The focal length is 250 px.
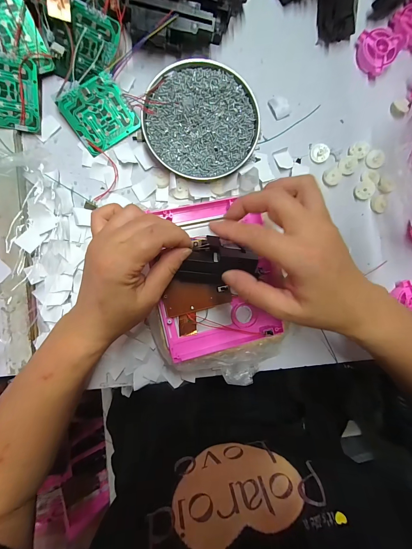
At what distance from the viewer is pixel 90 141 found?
0.30 metres

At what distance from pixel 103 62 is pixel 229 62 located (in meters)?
0.15

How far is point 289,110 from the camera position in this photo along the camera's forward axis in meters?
0.33

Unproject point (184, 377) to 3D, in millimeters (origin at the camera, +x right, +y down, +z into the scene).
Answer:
(-28, 131, 316)

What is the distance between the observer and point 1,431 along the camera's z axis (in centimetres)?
21.1

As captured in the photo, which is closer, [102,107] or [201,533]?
[201,533]

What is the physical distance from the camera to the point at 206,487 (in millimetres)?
198

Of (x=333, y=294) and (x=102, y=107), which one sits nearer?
(x=333, y=294)

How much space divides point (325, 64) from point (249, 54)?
0.10m

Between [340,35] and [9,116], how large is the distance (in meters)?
0.42

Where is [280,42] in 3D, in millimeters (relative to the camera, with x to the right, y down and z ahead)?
(96, -299, 328)

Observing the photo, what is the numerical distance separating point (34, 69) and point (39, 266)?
0.22 metres

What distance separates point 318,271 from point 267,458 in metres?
0.17

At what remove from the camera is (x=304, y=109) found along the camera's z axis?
33.2cm

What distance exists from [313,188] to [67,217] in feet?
0.89

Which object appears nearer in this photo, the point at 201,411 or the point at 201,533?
the point at 201,533

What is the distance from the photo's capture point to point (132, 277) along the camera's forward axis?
0.20m

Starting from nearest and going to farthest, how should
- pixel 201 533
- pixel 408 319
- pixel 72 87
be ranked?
pixel 201 533 → pixel 408 319 → pixel 72 87

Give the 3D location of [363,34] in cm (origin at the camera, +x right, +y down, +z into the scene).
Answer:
(20.1, -30.5, 32.4)

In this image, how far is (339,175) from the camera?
1.083 feet

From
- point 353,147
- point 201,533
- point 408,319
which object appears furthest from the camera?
point 353,147

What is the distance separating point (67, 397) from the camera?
0.23m

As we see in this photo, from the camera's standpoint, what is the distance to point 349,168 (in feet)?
1.10
